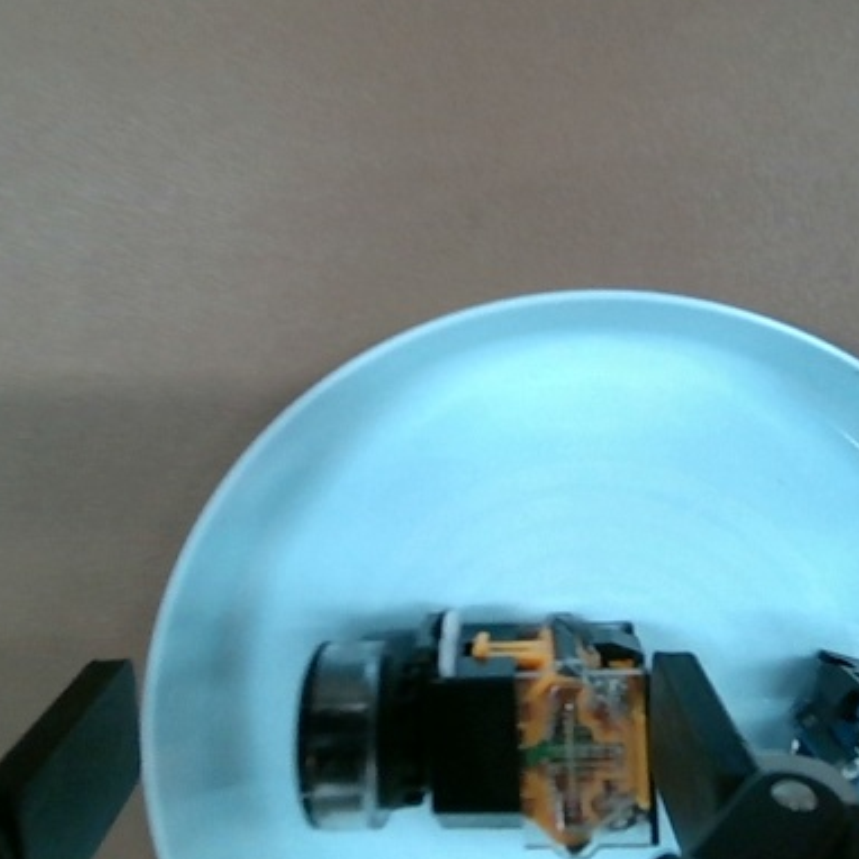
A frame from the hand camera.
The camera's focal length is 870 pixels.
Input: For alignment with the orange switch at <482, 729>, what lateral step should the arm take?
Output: right by 1.5 cm
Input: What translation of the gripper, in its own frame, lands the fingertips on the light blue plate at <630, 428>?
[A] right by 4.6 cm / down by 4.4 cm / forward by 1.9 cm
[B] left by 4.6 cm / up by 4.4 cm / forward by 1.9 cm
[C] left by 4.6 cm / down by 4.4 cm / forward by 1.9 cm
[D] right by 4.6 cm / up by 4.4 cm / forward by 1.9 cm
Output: [D]
